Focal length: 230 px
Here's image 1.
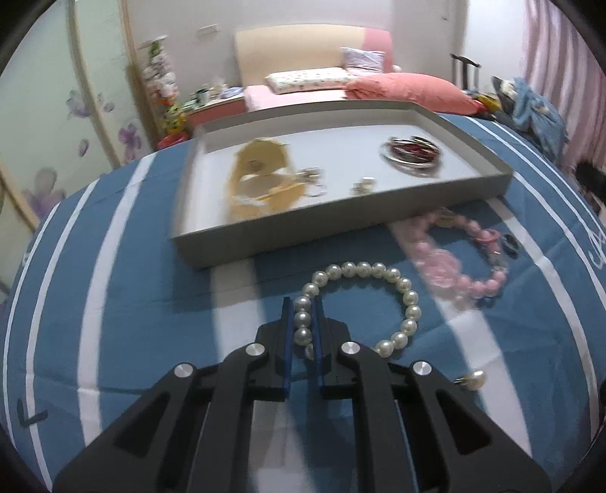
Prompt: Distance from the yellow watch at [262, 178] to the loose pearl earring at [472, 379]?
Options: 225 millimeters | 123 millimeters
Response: 225 millimeters

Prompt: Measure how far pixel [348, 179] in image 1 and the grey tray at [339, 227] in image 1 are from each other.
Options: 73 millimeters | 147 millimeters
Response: 73 millimeters

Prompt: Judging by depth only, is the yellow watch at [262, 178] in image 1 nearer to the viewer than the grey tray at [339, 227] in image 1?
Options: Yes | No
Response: No

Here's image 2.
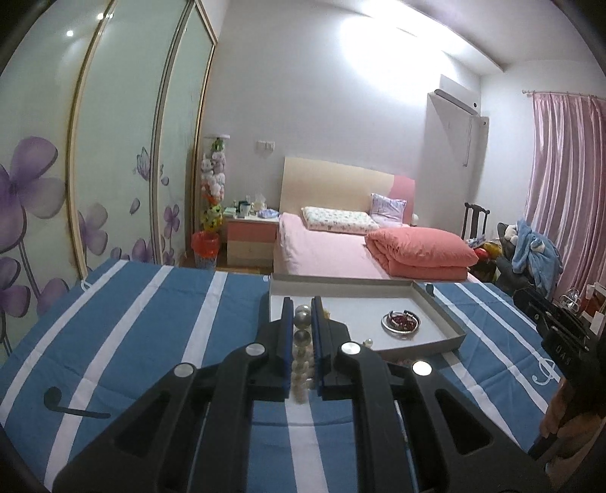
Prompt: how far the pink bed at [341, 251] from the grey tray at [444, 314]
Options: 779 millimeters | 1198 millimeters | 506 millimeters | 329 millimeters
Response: 1198 millimeters

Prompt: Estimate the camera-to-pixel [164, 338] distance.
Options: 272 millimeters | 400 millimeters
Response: 272 millimeters

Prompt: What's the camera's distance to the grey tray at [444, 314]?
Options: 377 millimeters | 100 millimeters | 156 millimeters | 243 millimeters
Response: 377 millimeters

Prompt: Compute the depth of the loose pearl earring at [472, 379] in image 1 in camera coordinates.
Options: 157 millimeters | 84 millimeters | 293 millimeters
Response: 84 millimeters

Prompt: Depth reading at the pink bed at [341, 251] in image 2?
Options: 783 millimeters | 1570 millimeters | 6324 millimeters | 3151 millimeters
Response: 1570 millimeters

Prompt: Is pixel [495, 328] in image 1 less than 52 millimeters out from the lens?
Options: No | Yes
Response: No

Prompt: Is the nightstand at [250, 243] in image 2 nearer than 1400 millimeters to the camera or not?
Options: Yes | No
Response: No

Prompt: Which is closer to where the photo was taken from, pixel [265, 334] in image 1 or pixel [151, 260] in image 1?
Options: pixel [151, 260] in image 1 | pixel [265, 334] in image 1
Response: pixel [265, 334] in image 1

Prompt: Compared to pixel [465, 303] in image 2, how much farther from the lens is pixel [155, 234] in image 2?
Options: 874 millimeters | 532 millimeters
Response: 874 millimeters

